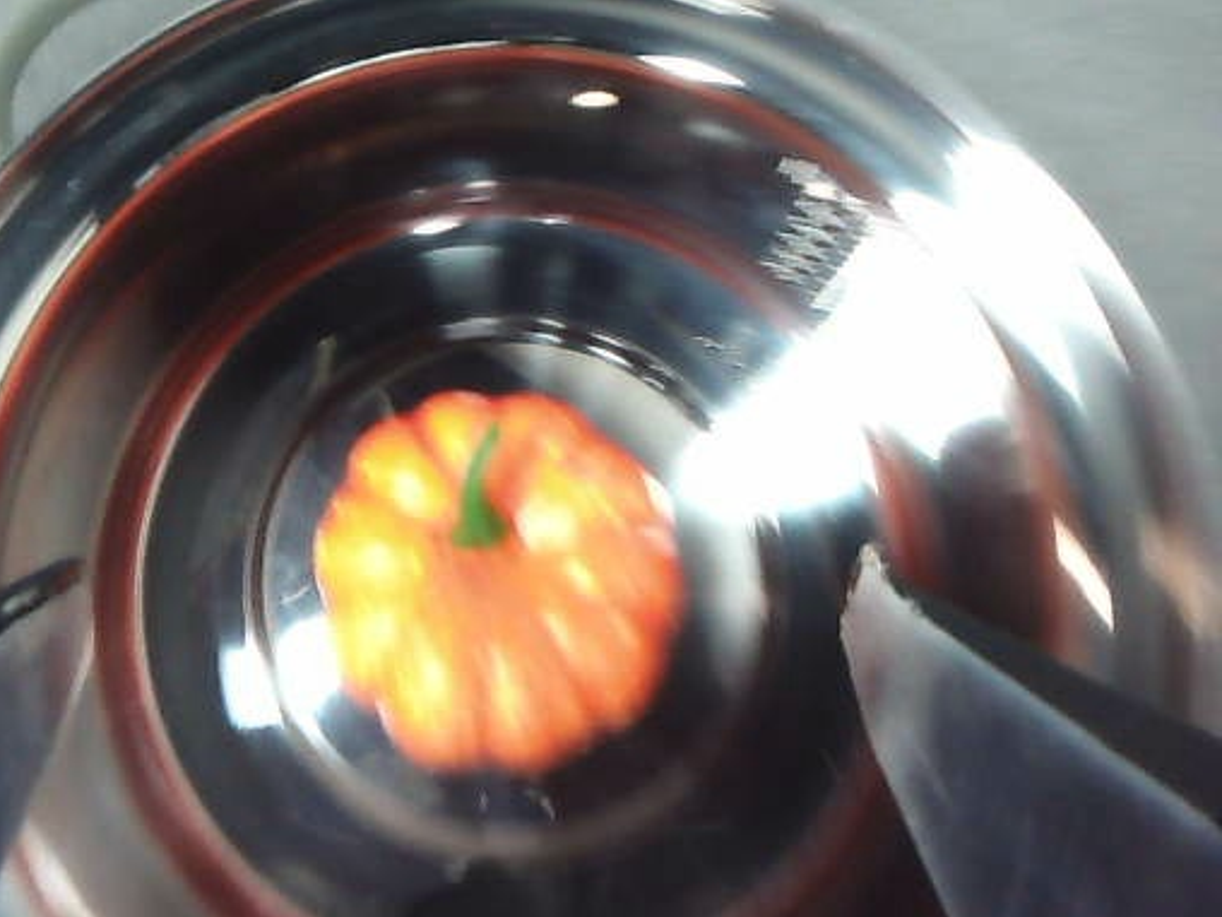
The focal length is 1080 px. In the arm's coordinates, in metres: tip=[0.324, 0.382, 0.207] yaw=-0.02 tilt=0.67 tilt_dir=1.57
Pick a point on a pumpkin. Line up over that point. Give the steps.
Pumpkin: at (496, 569)
Where the gripper would land: (470, 634)
Error right in the image ~ 0.005 m
Error up in the image ~ 0.012 m
Image right, in the arm's axes = (cos(yaw), sin(yaw)) = (cos(-0.02), sin(-0.02)) = (1.000, -0.020)
Image up, in the arm's axes = (-sin(yaw), cos(yaw)) = (0.020, 1.000)
Move = error right * image right + error up * image up = 0.005 * (1.000, -0.020) + 0.012 * (0.020, 1.000) = (0.005, 0.012) m
Target = tip + move = (0.324, 0.382) + (0.005, 0.012) = (0.329, 0.394) m
Length of the move = sqrt(0.005**2 + 0.012**2) = 0.013 m
Lined up to begin with (within 0.02 m)? 0.013 < 0.02, so yes
